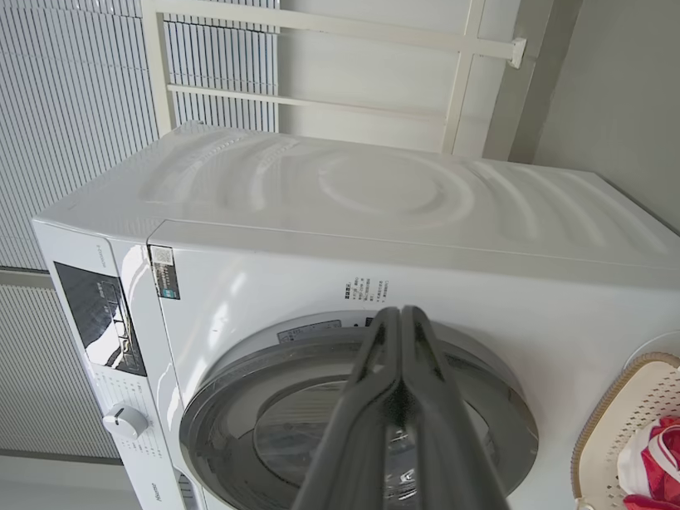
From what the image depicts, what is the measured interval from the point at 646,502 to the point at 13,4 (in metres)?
1.90

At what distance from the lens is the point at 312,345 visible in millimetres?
434

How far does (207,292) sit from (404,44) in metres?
1.06

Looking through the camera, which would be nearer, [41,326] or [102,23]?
[102,23]

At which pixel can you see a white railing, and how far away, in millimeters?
(344, 27), 1126 millimeters

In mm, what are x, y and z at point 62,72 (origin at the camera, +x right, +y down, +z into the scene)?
(-855, -562, 1395)

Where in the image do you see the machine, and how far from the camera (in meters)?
(389,228), 0.507 meters

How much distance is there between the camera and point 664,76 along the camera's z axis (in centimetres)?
63.5

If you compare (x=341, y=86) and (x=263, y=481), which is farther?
(x=341, y=86)

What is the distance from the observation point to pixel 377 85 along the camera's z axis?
4.258 feet

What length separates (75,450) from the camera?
2129 millimetres

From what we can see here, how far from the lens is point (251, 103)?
4.344 ft

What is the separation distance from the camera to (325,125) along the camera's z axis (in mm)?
1358

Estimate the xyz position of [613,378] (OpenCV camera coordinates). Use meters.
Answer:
(0.357, 0.161, 0.487)

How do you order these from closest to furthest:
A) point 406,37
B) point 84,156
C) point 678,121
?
1. point 678,121
2. point 406,37
3. point 84,156

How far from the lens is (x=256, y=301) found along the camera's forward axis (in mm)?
467

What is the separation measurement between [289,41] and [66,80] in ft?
2.37

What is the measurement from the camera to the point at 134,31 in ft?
4.26

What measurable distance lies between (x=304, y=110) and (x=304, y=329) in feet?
3.35
